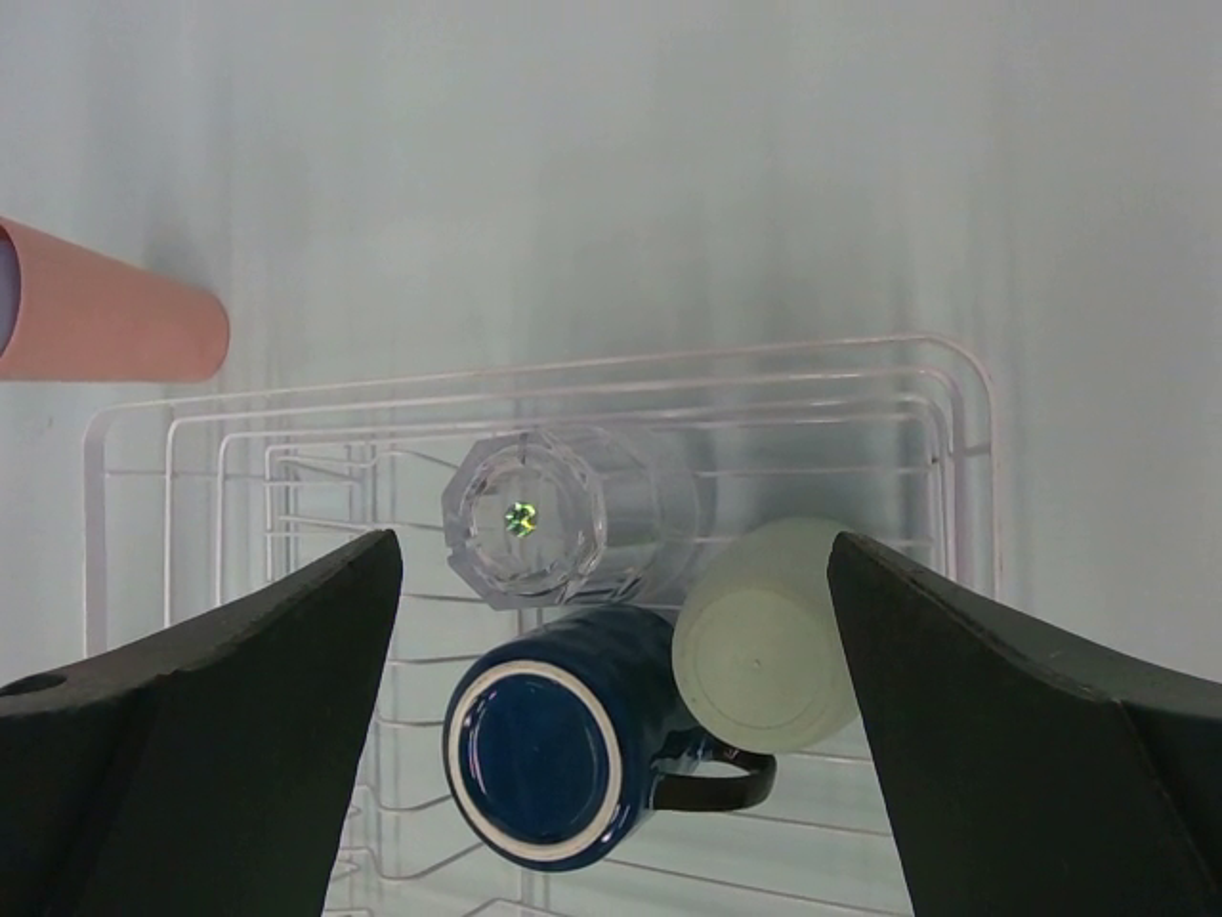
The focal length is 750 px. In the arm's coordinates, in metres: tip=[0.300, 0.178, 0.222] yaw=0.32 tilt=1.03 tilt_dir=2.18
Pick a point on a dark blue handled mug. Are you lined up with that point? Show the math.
Dark blue handled mug: pixel (569, 736)
Spot straight below the gripper: (766, 535)
Gap right in the picture ≈ -0.067 m
Gap up in the picture ≈ -0.071 m
Picture right, in the arm's axes = (cos(yaw), sin(yaw)) = (cos(0.32), sin(0.32)) = (0.949, 0.315)
Picture up, in the arm's axes = (-sin(yaw), cos(yaw)) = (-0.315, 0.949)
Move = gap right × picture right + gap up × picture up = -0.067 × (0.949, 0.315) + (-0.071) × (-0.315, 0.949) = (-0.041, -0.088) m
Goal = tip + move = (0.300, 0.178) + (-0.041, -0.088) = (0.259, 0.090) m
Length of the move = √((-0.041)² + (-0.088)²) = 0.097 m
Lined up (within 0.02 m)? 0.097 ≥ 0.02, so no
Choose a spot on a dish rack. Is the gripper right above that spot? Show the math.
Dish rack: pixel (214, 495)
Spot straight below the gripper: (766, 535)
Gap right in the picture ≈ -0.386 m
Gap up in the picture ≈ 0.021 m
Picture right, in the arm's axes = (cos(yaw), sin(yaw)) = (cos(0.32), sin(0.32)) = (0.949, 0.315)
Picture up, in the arm's axes = (-sin(yaw), cos(yaw)) = (-0.315, 0.949)
Move = gap right × picture right + gap up × picture up = -0.386 × (0.949, 0.315) + 0.021 × (-0.315, 0.949) = (-0.373, -0.102) m
Goal = tip + move = (0.300, 0.178) + (-0.373, -0.102) = (-0.073, 0.076) m
Length of the move = √((-0.373)² + (-0.102)²) = 0.387 m
Lined up (within 0.02 m)? 0.387 ≥ 0.02, so no
